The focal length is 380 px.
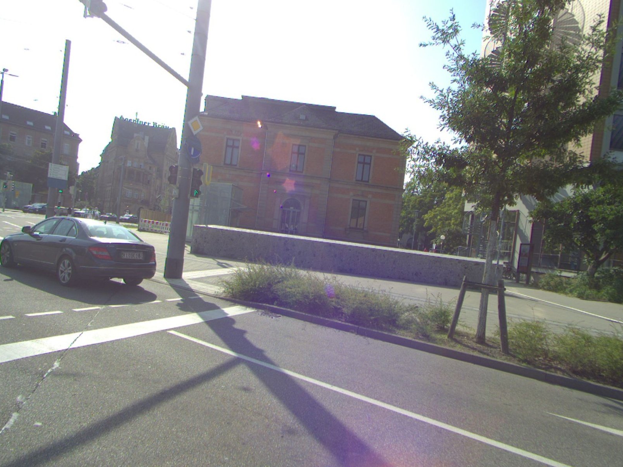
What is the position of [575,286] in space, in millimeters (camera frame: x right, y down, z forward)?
(13858, 2703, 20884)

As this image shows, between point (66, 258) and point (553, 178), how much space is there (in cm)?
917

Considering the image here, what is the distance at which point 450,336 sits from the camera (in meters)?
7.12

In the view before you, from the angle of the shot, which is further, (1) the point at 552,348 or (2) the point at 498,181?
(1) the point at 552,348

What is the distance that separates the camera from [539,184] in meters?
6.22

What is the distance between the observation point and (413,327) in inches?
294

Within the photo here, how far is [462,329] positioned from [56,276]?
30.6 feet

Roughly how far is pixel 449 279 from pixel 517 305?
4020 mm

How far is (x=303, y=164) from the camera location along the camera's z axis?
35.0 m

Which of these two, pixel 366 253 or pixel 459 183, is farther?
pixel 366 253

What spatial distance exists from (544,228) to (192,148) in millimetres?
26431

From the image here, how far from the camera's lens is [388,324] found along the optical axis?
25.8 ft

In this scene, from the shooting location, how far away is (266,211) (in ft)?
114

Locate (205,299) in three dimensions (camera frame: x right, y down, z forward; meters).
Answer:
(-2.41, 1.46, 8.60)

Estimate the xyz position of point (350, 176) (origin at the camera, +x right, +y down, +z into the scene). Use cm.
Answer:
(351, -503, 3580)

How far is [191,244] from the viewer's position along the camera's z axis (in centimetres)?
1852

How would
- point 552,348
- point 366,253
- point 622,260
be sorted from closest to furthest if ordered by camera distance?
1. point 552,348
2. point 366,253
3. point 622,260

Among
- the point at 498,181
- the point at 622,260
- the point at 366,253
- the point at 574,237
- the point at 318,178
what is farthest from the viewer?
the point at 318,178

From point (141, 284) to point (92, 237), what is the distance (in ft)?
5.48

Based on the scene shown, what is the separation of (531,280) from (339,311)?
1043 inches

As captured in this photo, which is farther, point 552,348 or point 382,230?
point 382,230

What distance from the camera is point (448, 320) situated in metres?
7.97

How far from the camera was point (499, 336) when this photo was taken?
719 cm
